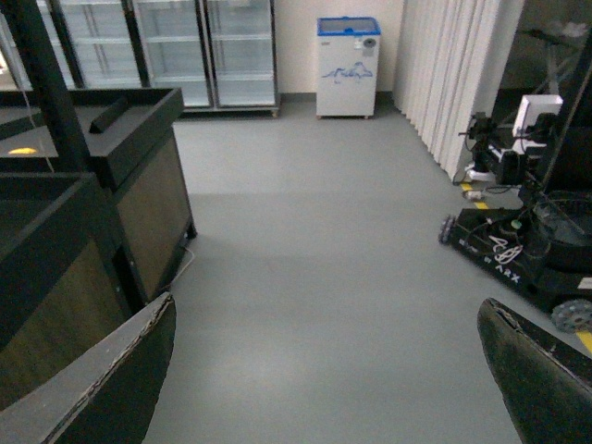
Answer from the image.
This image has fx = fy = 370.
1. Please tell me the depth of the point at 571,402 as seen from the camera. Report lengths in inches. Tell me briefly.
In camera coordinates, the point at 571,402 has a depth of 2.8 inches.
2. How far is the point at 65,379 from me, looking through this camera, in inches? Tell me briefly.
The point at 65,379 has a depth from the camera of 2.7 inches.
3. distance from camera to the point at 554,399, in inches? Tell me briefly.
The distance from the camera to the point at 554,399 is 2.9 inches.
